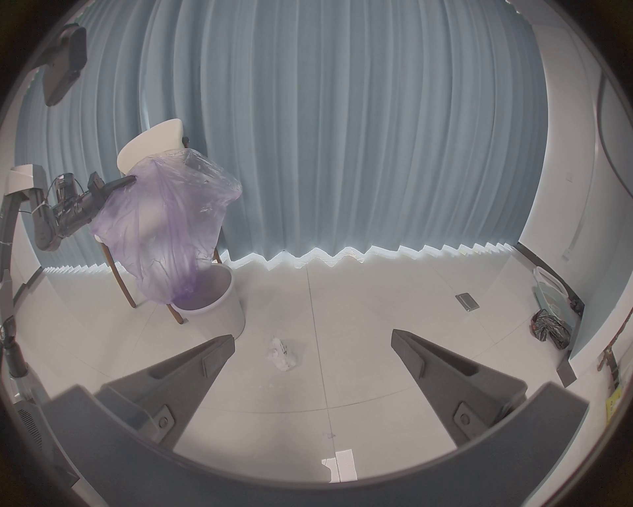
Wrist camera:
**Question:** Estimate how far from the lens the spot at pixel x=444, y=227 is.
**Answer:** 98.4 cm

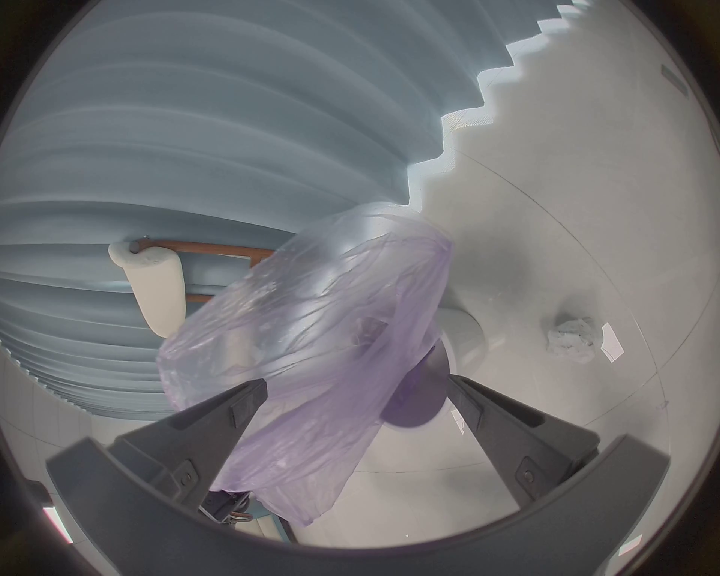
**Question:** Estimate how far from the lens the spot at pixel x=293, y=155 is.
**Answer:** 36.3 cm

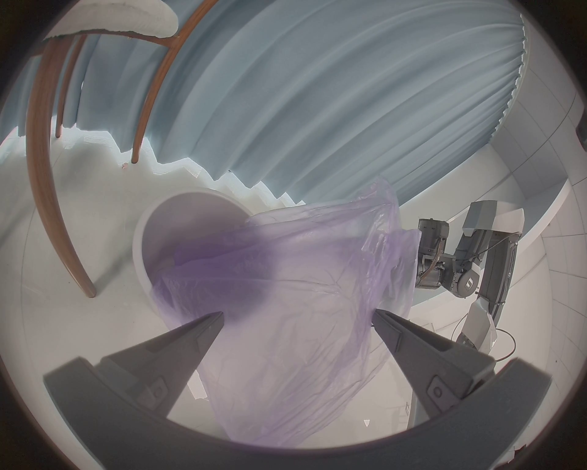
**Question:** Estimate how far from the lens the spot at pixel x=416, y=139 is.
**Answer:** 81.3 cm

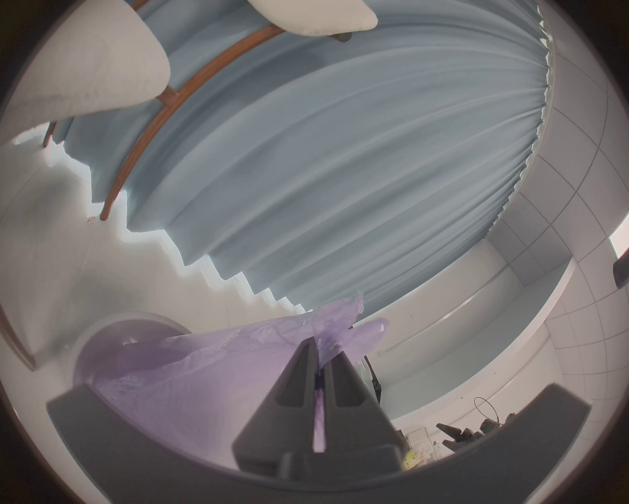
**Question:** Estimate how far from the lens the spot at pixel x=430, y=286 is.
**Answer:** 222.2 cm

